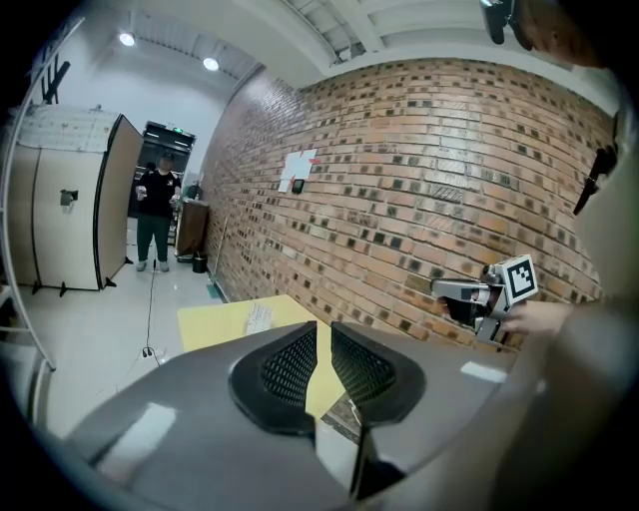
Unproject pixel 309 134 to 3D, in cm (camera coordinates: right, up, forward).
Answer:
(-8.7, 83.6, 91.7)

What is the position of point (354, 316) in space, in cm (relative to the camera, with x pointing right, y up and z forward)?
(15.9, -31.2, 66.8)

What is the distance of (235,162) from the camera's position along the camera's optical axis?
1.758 m

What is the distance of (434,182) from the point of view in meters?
0.488

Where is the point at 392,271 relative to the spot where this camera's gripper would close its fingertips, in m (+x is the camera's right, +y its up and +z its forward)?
(0.286, -0.033, 0.471)

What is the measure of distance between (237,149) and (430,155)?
94.96 inches

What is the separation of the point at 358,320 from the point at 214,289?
2.002 meters

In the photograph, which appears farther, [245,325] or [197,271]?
[197,271]

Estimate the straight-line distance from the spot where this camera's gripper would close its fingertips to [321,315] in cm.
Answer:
73.1

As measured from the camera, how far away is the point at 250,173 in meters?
1.401

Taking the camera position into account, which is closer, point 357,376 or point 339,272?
point 357,376

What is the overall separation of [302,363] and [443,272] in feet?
1.961

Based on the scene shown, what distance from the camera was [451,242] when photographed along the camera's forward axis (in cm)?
45.1

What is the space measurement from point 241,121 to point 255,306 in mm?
3110

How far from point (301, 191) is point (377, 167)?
48.8 centimetres

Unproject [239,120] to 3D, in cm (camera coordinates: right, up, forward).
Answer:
(-152.9, 244.4, 206.9)

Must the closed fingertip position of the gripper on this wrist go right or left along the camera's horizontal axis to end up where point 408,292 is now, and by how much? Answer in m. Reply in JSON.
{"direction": "right", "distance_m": 0.340}

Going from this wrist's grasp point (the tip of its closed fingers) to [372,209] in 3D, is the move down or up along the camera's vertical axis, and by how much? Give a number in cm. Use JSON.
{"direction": "up", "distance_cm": 24.2}

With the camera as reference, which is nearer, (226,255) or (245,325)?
(245,325)

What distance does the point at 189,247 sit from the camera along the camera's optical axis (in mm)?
2057

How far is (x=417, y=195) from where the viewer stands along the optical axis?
0.530 meters

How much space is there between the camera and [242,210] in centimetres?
142.6

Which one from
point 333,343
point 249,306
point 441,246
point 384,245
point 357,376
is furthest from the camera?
point 249,306

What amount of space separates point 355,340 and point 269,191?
4.180 feet

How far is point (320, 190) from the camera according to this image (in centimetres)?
82.4

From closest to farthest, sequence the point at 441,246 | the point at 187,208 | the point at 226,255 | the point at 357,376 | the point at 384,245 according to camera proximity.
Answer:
the point at 357,376, the point at 441,246, the point at 384,245, the point at 226,255, the point at 187,208

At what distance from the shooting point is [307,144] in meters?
0.921
